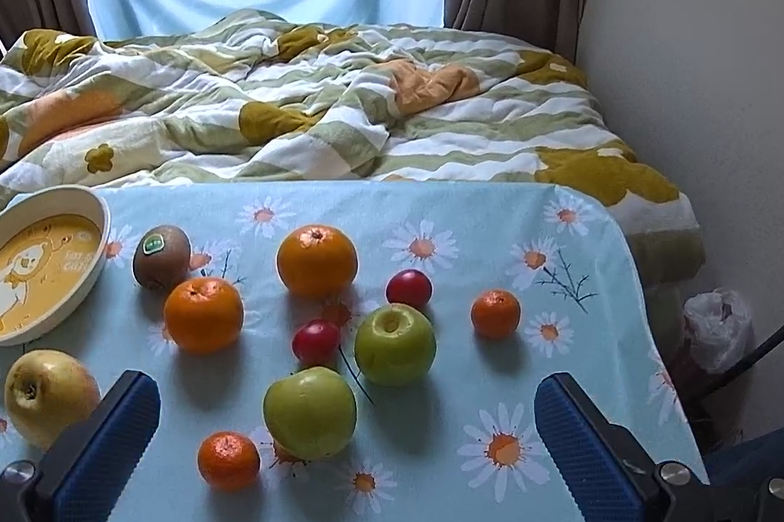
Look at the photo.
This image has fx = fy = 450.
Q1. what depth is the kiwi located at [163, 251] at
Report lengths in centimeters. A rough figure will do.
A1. The kiwi located at [163, 251] sits about 33 centimeters away.

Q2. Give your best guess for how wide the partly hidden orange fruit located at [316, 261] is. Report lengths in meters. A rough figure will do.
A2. Around 0.06 meters, I'd say.

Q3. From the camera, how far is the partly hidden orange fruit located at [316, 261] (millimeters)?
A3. The partly hidden orange fruit located at [316, 261] sits about 310 millimeters away.

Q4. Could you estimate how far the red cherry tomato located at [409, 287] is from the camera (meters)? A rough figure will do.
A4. Estimated at 0.32 meters.

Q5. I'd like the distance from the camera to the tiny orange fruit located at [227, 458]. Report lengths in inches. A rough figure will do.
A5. Looks like 9 inches.

